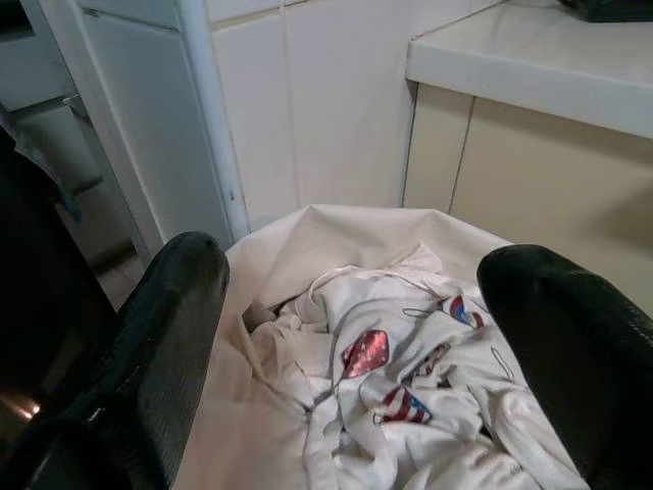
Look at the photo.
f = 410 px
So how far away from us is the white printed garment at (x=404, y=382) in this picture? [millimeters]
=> 246
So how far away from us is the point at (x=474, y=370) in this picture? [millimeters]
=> 241
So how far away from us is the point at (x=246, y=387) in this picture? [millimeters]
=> 229
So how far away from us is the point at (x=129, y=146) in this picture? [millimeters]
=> 320
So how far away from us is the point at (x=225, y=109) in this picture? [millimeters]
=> 236
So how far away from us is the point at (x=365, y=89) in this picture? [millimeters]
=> 323
